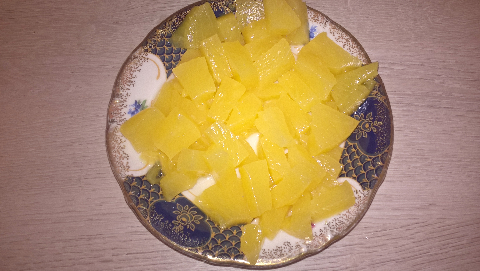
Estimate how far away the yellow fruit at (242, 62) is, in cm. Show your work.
Edges: (232, 41), (251, 88)
Real size ≈ 3.5 cm
Apparent size = √((251 − 232)² + (88 − 41)²) = 51 px
Focal length ≈ 380 px
Distance = focal length × real size / apparent size = 380 × 3.5 / 51 = 26.1 cm
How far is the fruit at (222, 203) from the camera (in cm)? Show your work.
Edges: (193, 202), (242, 187)
Real size ≈ 3.3 cm
Apparent size = √((242 − 193)² + (202 − 187)²) = 51 px
Distance = focal length × real size / apparent size = 380 × 3.3 / 51 = 24.6 cm
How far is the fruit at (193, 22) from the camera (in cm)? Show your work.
Edges: (171, 44), (213, 11)
Real size ≈ 3.8 cm
Apparent size = √((213 − 171)² + (44 − 11)²) = 53 px
Distance = focal length × real size / apparent size = 380 × 3.8 / 53 = 27.2 cm
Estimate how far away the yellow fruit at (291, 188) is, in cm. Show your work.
Edges: (308, 168), (272, 207)
Real size ≈ 3.4 cm
Apparent size = √((308 − 272)² + (207 − 168)²) = 53 px
Distance = focal length × real size / apparent size = 380 × 3.4 / 53 = 24.4 cm
